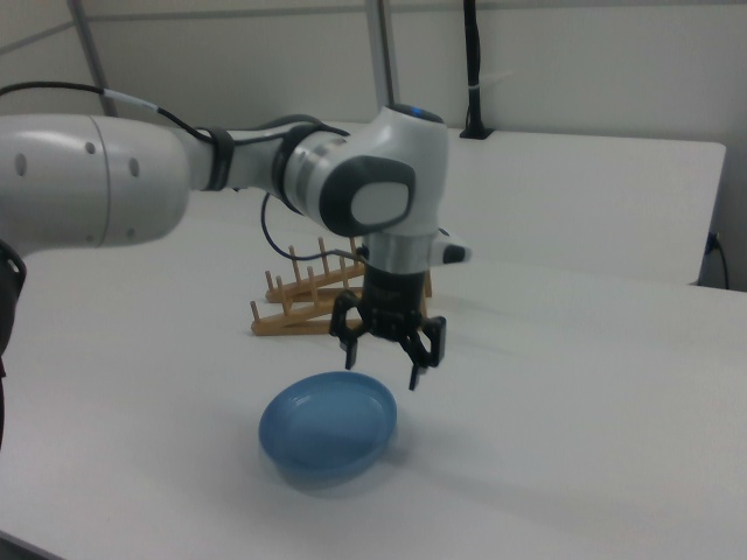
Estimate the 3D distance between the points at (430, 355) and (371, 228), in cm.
20.6
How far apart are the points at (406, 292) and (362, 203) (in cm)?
15.6
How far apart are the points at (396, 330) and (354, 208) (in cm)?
20.9
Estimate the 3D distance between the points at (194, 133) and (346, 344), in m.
0.340
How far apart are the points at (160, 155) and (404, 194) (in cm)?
25.9
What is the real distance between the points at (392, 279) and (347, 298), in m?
0.094
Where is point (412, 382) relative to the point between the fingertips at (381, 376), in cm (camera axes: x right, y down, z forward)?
3.9, 0.3, -3.0
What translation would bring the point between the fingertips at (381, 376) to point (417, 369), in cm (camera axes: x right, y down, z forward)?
4.5, -1.4, -3.5
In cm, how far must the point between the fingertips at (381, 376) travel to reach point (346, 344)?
6.3
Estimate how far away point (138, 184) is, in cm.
56.4
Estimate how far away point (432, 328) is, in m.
0.849
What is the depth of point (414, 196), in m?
0.764
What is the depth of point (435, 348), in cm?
85.7
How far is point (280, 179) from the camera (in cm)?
76.2
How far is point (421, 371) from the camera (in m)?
0.884
